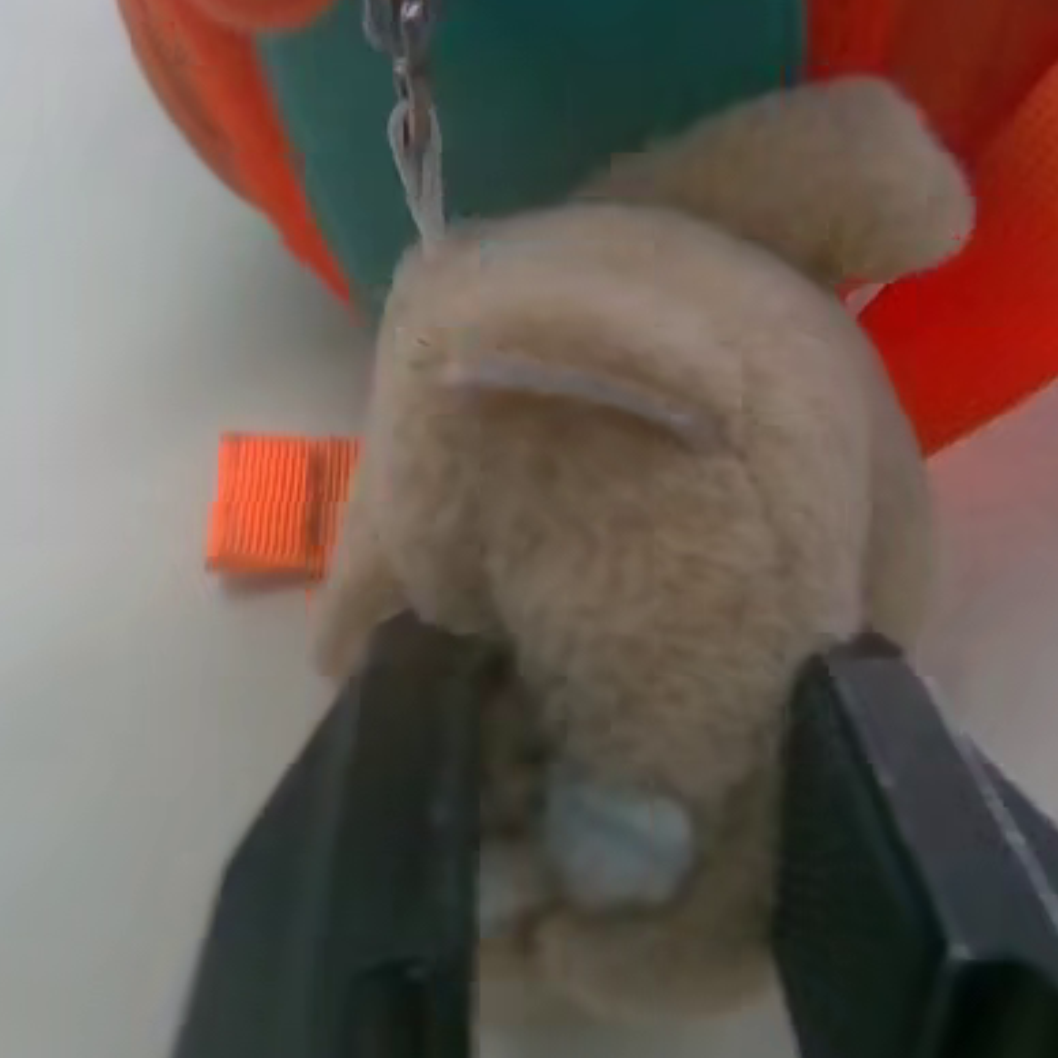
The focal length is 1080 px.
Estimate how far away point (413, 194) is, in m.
0.10
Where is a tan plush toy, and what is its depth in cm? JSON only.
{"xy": [658, 505], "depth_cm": 7.6}
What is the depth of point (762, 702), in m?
0.08
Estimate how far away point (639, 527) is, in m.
0.07
